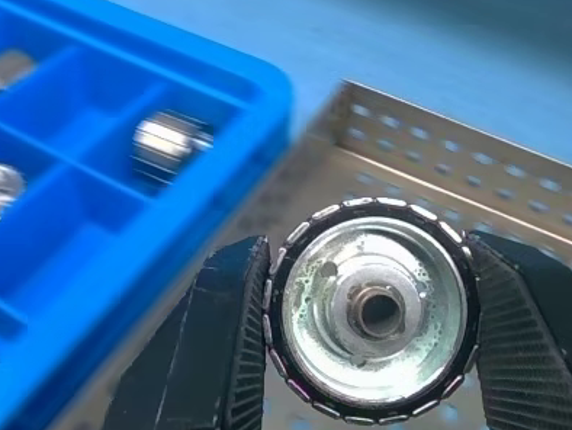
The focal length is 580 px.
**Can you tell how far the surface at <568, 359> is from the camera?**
Close to 6.5 cm.

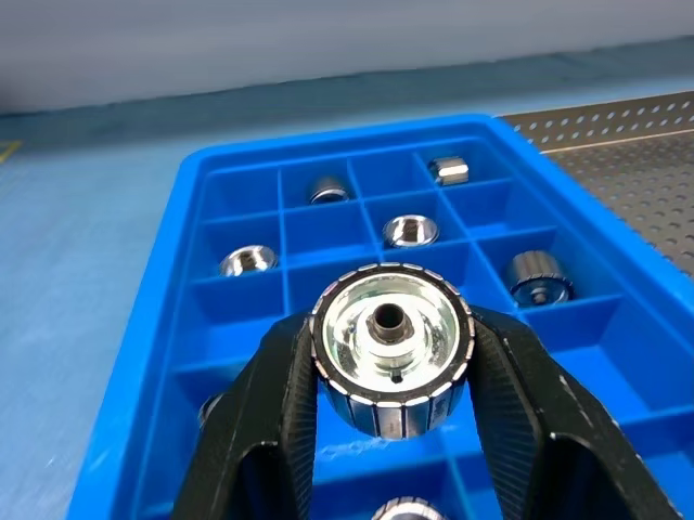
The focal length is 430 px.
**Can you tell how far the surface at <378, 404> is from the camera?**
Close to 8.2 cm.

